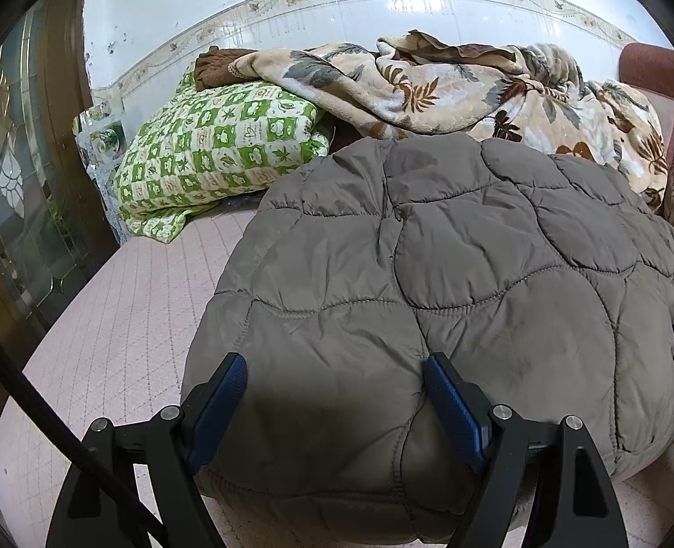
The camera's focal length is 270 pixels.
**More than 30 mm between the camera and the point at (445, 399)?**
yes

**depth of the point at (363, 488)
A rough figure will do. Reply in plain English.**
Close to 79 mm.

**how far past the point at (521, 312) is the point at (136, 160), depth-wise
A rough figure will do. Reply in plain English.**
313 mm, approximately.

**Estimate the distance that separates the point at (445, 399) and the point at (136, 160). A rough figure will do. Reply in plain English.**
627 mm

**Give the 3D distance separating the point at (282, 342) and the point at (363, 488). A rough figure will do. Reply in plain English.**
The distance is about 79 mm.

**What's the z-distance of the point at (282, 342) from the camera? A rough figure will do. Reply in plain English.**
It's roughly 131 mm from the lens.

